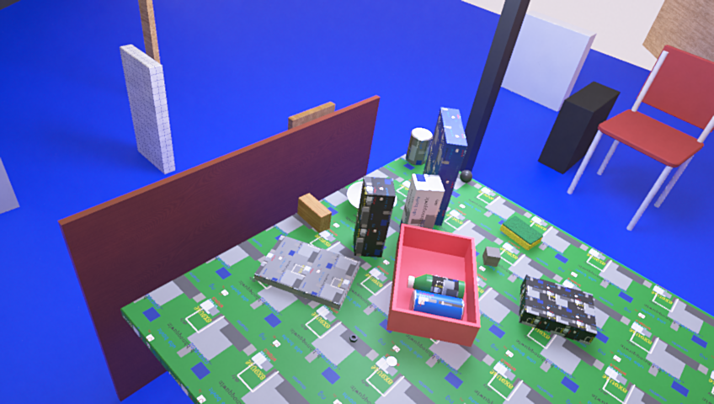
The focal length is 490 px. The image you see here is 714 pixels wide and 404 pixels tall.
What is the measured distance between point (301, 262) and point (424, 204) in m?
0.358

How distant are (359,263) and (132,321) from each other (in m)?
0.544

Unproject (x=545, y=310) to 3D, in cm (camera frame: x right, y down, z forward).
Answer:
(46.0, 26.4, 118.9)

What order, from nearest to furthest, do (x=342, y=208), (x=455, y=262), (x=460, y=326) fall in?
(x=460, y=326) < (x=455, y=262) < (x=342, y=208)

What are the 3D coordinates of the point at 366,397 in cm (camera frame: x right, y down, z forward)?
(2.0, 40.3, 100.1)

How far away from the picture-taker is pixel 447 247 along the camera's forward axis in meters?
1.345

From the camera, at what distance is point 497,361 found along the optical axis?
1111 millimetres

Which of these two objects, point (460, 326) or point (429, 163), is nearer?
point (460, 326)

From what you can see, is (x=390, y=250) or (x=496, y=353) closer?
(x=496, y=353)

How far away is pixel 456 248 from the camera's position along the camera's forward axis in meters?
1.342

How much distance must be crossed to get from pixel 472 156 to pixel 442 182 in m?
1.474

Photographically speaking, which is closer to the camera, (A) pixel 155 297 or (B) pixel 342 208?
(A) pixel 155 297

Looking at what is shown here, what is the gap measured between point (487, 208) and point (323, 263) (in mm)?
608

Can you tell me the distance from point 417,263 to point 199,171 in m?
0.650

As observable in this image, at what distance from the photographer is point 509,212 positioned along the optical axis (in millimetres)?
1554

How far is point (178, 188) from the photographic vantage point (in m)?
1.324

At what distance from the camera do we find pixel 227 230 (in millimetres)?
1568

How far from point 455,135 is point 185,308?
2.638 feet

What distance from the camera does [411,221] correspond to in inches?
52.46

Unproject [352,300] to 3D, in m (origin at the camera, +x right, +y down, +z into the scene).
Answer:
(-0.011, 0.241, 1.195)

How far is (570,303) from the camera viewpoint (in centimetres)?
121.8

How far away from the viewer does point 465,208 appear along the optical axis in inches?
60.65

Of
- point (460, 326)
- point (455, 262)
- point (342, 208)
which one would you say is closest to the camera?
point (460, 326)
